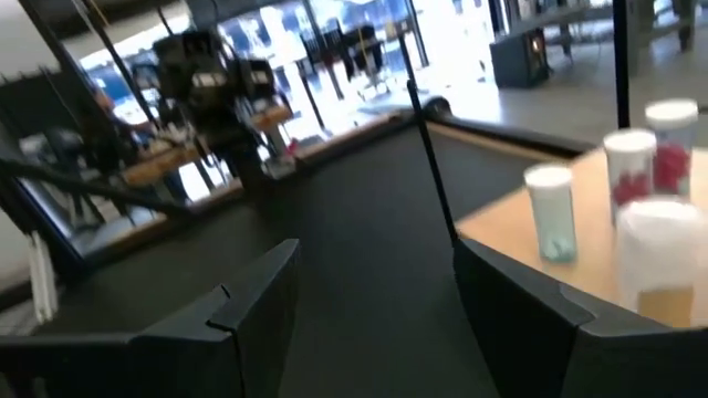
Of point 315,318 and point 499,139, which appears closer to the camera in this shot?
point 315,318

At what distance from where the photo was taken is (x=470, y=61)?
14.778 feet

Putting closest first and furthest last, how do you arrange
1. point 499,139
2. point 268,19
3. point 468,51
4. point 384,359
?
point 384,359 < point 499,139 < point 268,19 < point 468,51

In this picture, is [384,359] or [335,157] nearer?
[384,359]

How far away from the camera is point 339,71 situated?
4.264 metres

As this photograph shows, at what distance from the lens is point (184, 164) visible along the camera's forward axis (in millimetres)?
1961

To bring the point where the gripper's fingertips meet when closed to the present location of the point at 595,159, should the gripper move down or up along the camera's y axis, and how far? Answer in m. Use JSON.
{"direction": "up", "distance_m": 0.052}

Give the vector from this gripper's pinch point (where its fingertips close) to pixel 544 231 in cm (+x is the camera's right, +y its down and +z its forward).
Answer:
(11.3, 0.3, 12.1)

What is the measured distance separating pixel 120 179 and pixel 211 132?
1653 millimetres

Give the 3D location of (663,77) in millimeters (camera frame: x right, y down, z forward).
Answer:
(2302, -896, 2639)

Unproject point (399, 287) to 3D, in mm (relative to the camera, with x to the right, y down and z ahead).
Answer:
(42, 81, 326)

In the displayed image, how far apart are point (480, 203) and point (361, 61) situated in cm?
421.1

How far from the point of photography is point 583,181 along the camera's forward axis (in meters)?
0.290

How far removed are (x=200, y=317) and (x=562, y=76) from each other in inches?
164.94

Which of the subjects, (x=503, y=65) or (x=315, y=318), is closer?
(x=315, y=318)

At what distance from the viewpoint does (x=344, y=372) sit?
0.266 m

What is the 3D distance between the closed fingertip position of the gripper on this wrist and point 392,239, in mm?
290

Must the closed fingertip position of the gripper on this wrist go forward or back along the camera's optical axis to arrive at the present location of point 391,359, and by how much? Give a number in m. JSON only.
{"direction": "forward", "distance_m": 0.153}

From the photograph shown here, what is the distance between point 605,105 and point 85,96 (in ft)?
11.196

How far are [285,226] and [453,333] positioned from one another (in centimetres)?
31.9

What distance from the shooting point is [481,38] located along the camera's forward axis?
14.267 feet

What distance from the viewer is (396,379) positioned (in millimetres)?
247

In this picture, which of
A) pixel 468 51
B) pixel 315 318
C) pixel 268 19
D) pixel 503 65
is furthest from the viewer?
pixel 468 51

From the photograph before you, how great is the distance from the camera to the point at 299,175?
72.0 cm

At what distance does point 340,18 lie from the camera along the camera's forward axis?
160.89 inches

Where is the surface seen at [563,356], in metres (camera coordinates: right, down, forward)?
(0.036, 0.027, 0.061)

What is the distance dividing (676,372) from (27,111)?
2788 millimetres
